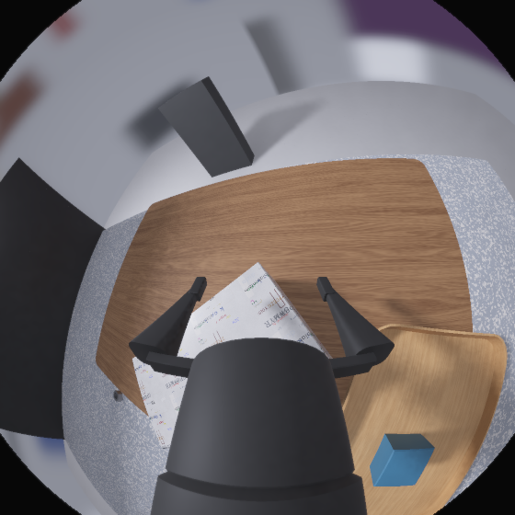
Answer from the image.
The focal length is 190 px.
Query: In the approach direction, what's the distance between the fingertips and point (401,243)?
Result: 40 millimetres
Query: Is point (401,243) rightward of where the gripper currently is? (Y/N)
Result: Y
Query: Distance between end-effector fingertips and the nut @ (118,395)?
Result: 332 millimetres
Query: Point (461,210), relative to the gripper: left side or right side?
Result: right
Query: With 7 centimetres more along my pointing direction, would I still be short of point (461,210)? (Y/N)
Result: N
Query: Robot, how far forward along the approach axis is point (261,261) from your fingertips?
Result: 84 millimetres
